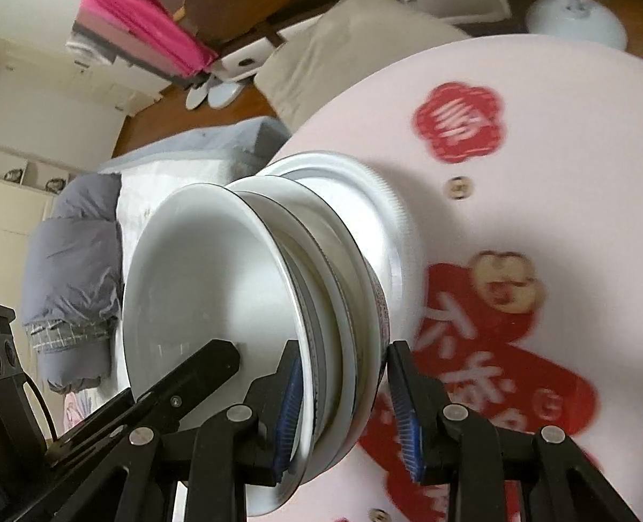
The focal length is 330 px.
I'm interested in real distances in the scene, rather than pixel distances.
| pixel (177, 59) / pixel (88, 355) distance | 147.8 cm. |
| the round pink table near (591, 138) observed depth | 14.6 cm. |
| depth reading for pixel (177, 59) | 140.2 cm. |
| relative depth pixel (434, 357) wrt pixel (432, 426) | 12.2 cm. |
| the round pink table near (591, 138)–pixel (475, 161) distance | 8.5 cm. |
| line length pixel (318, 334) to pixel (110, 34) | 211.5 cm. |
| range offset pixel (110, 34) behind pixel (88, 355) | 38.9 cm. |
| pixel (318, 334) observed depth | 9.5 cm. |
